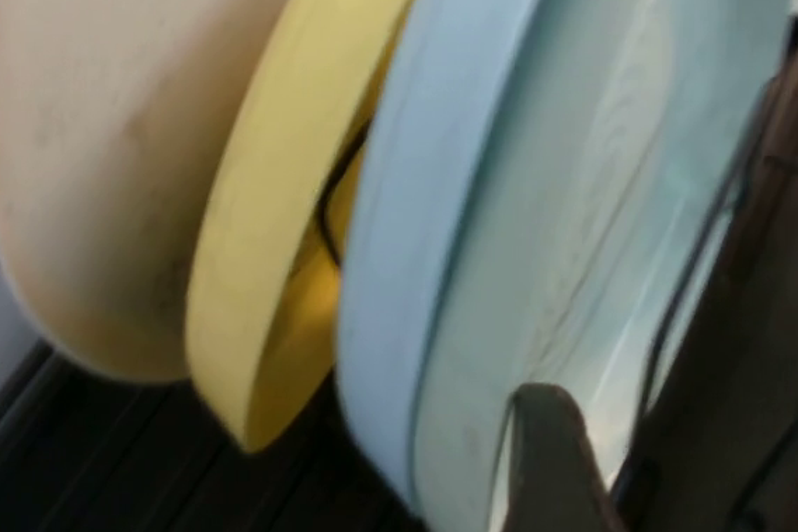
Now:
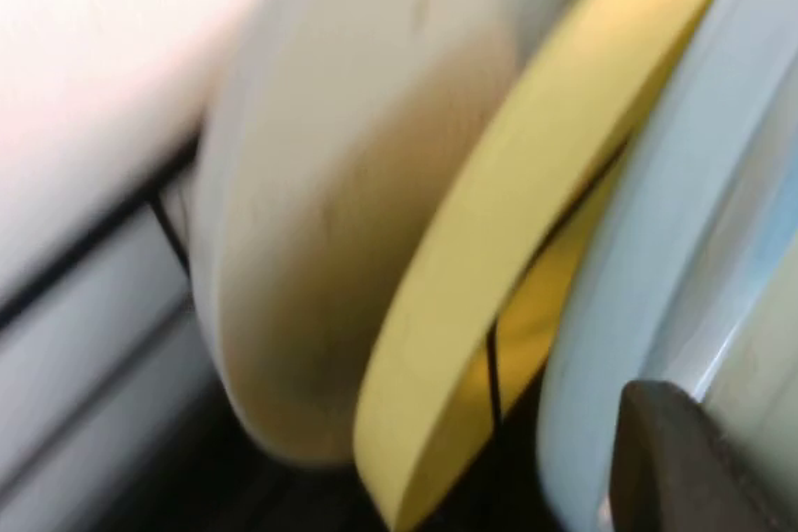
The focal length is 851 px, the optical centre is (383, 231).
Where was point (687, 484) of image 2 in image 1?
on the gripper
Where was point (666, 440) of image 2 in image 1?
on the gripper
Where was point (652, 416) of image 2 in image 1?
on the gripper
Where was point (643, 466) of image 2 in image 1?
on the gripper
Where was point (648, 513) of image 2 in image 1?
on the gripper
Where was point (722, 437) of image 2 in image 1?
on the gripper
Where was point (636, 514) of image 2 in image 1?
on the gripper
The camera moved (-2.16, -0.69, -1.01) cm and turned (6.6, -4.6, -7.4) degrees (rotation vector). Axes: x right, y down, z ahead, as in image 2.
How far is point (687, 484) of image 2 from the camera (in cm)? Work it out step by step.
Same point in image 1: it moves with the camera, so can't triangulate
Estimated depth ≈ 8.6 cm
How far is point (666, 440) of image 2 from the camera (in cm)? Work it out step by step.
Same point in image 1: it moves with the camera, so can't triangulate
Estimated depth ≈ 9.6 cm
